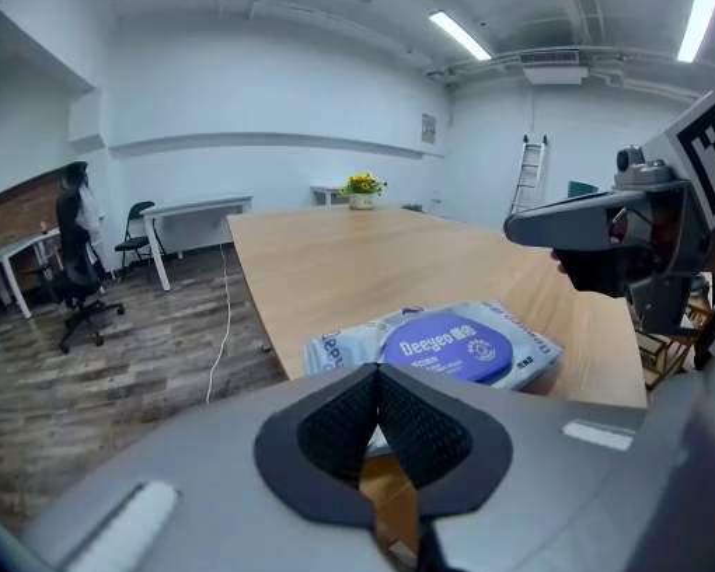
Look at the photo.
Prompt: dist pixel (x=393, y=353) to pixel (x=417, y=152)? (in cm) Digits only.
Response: 433.5

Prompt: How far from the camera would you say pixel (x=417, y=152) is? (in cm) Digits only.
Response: 344.3

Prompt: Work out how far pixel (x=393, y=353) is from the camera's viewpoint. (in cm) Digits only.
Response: 15.2

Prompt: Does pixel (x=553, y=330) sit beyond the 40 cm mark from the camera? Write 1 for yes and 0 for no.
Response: 0

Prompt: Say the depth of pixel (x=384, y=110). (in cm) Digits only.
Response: 272.4

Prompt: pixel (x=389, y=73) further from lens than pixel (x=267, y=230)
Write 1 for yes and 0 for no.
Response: 1

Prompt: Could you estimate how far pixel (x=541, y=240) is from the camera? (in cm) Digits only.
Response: 10.3

